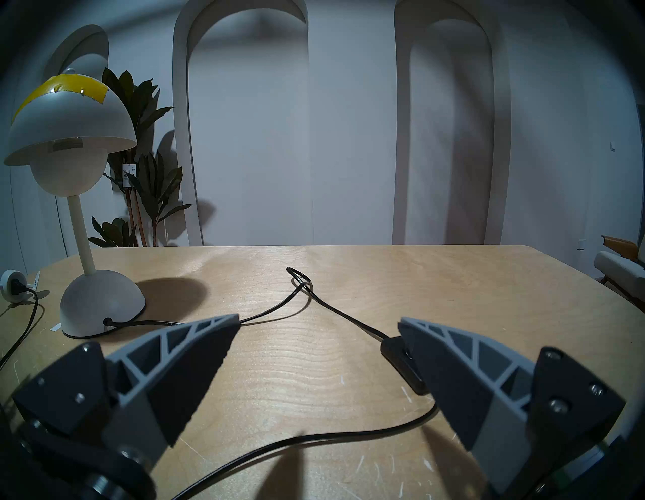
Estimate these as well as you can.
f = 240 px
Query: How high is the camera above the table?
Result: 0.165 m
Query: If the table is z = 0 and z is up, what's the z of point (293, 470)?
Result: 0.000 m
